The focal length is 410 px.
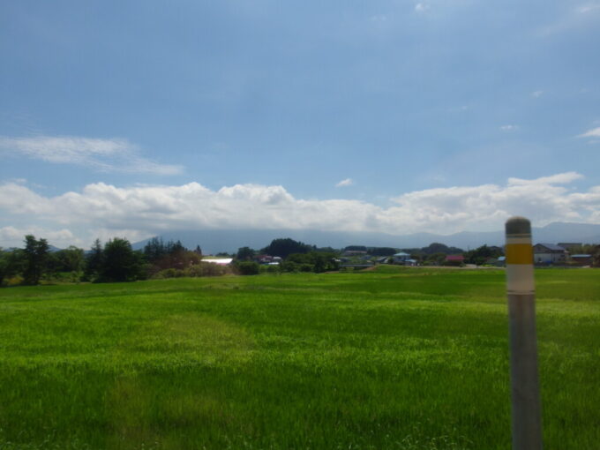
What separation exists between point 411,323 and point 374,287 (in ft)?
79.1

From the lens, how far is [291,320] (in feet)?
46.0

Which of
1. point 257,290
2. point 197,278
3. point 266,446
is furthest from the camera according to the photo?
point 197,278

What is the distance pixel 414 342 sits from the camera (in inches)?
372

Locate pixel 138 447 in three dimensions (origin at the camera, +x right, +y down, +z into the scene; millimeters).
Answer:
(-1525, 2110, 3877)

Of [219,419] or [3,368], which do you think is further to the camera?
[3,368]

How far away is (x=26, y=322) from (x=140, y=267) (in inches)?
2447

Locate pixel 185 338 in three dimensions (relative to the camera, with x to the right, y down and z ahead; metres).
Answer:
(-2.81, 2.79, 10.06)

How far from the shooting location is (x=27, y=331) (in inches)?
491

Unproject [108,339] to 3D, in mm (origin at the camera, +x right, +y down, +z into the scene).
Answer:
(-4920, 2929, 10492)

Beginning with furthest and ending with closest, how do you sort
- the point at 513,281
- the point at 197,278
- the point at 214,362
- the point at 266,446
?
the point at 197,278 → the point at 214,362 → the point at 266,446 → the point at 513,281

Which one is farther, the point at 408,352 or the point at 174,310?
the point at 174,310

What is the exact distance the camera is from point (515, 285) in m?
2.41

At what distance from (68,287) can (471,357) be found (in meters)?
50.1

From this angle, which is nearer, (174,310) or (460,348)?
(460,348)

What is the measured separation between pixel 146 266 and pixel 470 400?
80560 millimetres

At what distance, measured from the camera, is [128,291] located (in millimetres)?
37625

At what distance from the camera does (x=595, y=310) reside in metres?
16.9

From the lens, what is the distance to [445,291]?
30969 mm

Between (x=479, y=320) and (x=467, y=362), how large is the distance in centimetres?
686

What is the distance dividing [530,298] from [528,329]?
0.18m

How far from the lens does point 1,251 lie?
71812 mm

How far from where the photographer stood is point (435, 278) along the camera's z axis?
51.2 metres
